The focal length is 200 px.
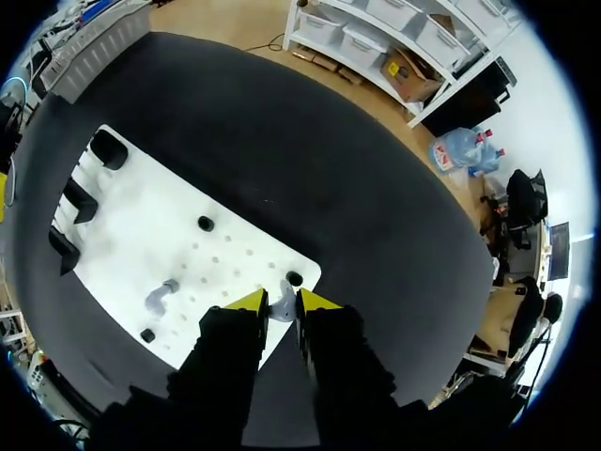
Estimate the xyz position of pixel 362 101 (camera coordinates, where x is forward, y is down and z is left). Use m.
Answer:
(1.143, -0.816, -0.507)

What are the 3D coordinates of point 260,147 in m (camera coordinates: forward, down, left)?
(0.170, -0.064, 0.026)

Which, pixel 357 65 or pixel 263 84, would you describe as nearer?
pixel 263 84

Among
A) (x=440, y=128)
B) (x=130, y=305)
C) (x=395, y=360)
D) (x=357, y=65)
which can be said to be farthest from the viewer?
(x=440, y=128)

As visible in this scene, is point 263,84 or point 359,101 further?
point 359,101

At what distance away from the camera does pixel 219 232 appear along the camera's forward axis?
149 mm

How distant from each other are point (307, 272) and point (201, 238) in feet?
0.292

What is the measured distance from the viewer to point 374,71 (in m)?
1.007

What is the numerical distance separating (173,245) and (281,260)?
0.089 meters

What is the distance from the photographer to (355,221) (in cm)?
17.3

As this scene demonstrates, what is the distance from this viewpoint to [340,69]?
1.121 metres

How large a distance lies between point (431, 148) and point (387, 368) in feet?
5.084

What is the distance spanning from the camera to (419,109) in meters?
1.040

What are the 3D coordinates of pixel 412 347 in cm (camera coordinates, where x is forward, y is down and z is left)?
(16.6, 15.3, -14.8)

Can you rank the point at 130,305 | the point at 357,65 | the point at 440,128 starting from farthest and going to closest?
the point at 440,128
the point at 357,65
the point at 130,305

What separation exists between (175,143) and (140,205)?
0.221ft

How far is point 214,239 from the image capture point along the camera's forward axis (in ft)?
0.485

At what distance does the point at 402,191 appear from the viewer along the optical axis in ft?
0.614

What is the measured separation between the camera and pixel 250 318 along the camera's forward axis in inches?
2.98

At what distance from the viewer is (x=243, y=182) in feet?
0.534

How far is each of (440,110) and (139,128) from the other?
1702 mm

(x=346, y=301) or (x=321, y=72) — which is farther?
(x=321, y=72)

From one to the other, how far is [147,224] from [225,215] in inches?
2.85
